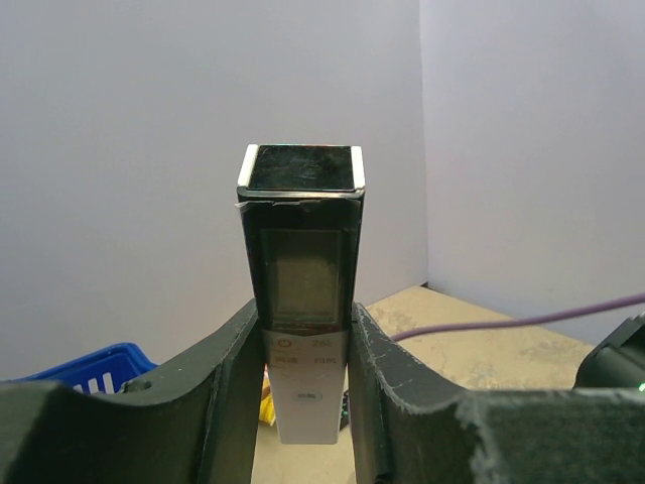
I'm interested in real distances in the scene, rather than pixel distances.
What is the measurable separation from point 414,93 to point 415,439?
102.7cm

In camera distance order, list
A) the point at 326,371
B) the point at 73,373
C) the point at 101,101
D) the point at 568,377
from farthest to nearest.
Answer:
the point at 568,377 > the point at 101,101 > the point at 73,373 > the point at 326,371

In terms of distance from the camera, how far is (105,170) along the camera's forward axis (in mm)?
615

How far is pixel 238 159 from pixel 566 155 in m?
0.631

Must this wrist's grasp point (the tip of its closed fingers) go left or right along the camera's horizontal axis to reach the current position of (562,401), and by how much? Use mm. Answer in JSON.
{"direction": "right", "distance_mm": 28}

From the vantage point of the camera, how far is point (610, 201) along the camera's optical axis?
0.711 metres

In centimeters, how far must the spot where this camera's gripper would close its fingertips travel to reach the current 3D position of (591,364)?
23.1

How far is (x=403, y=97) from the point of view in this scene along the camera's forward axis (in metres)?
0.954

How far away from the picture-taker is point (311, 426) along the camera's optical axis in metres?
0.164

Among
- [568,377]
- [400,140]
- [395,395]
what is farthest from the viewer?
[400,140]

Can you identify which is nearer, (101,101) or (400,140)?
(101,101)

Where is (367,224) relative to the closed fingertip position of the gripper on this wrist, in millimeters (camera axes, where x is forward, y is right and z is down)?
(811, 102, -75)

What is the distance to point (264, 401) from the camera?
1.909 ft

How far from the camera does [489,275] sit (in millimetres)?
963

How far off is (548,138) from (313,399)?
0.808 meters

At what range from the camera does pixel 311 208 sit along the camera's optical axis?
0.294 ft

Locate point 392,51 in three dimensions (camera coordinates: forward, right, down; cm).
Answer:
(90.7, 14.8, -44.9)

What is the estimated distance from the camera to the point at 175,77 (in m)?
0.650

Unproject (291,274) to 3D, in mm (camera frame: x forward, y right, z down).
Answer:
(103, -10, 8)

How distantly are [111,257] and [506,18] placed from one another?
864mm

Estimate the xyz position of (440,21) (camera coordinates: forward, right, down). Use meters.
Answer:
(0.894, 0.257, -0.513)

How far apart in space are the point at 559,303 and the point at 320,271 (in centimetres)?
88.9

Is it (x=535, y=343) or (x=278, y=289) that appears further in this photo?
(x=535, y=343)

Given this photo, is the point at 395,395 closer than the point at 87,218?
Yes

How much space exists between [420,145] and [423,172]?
2.83 inches

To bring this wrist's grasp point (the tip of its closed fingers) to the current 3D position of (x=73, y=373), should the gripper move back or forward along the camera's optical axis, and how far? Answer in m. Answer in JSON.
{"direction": "forward", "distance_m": 0.319}

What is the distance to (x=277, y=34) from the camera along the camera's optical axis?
73.9 cm
